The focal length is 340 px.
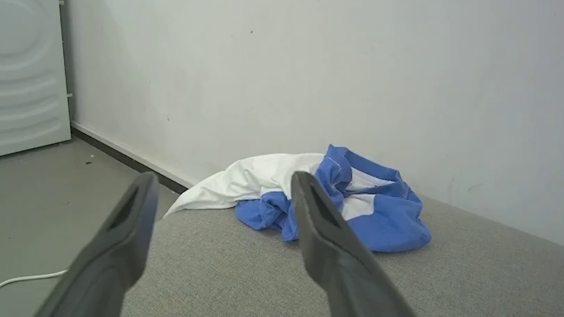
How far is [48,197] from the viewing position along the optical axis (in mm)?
1033

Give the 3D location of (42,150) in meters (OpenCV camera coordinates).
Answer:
(-0.999, -0.027, 1.313)

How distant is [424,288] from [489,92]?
1.331 feet

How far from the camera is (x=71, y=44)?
1.26 metres

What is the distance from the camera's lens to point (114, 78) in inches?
46.16

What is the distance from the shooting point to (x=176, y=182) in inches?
45.93

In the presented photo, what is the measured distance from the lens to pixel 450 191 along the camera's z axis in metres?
0.70

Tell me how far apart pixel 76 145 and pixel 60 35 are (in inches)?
18.66

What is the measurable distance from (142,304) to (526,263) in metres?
0.42

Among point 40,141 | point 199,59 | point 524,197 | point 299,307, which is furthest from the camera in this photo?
point 40,141

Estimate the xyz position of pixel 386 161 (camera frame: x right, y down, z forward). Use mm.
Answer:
(215, 4, 750)

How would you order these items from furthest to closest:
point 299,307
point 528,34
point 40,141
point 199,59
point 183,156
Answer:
point 40,141, point 183,156, point 199,59, point 528,34, point 299,307

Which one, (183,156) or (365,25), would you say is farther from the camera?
(183,156)

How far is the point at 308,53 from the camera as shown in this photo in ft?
2.50

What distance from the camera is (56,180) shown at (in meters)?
1.12

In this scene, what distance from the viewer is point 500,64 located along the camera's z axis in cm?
59.3

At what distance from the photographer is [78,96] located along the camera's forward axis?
4.444 feet

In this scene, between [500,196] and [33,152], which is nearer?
[500,196]

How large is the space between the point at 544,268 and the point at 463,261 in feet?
0.31

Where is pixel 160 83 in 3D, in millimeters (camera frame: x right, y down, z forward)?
(-392, -241, 1050)

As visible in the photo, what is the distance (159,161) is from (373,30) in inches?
33.07

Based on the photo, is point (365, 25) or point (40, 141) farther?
point (40, 141)

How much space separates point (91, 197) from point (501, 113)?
1.11m
